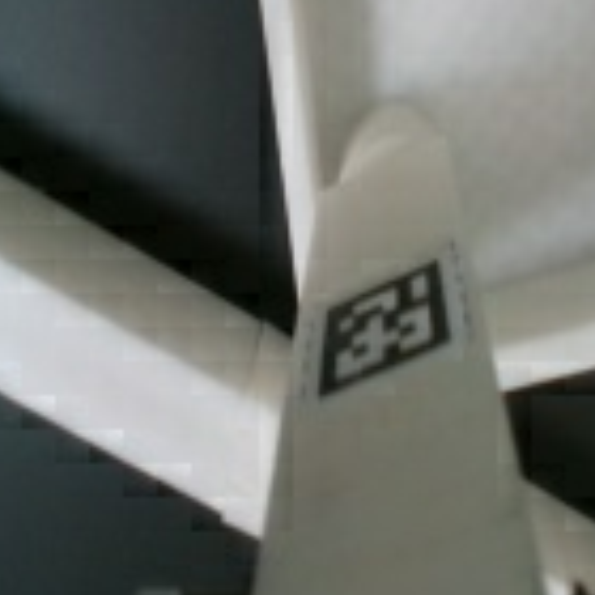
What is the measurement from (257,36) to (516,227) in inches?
3.08

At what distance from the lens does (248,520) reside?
186mm

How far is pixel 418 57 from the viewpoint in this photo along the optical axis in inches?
7.04

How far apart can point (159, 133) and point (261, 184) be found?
29 mm

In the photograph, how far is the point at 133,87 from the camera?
0.626 ft

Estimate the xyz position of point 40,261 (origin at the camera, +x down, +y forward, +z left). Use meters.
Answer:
(-0.005, 0.180, 0.065)

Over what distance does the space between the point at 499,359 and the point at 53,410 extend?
0.118 m

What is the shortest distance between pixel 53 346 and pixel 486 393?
5.10 inches

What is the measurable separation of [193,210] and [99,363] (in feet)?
0.117

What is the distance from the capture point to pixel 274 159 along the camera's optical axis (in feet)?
0.624

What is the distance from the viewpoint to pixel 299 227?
17.2 cm

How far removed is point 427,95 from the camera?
181mm

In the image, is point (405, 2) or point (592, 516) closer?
point (405, 2)

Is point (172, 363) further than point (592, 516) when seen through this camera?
No

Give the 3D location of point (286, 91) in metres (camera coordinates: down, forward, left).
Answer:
(-0.028, 0.166, 0.003)

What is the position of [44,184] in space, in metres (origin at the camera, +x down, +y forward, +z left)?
(-0.018, 0.199, 0.071)

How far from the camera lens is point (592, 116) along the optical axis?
0.176 metres

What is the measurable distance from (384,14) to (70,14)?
8.5 cm

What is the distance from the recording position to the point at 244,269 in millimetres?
198

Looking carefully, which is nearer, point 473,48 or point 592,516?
point 473,48

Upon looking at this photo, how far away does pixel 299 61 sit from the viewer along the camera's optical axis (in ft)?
0.552
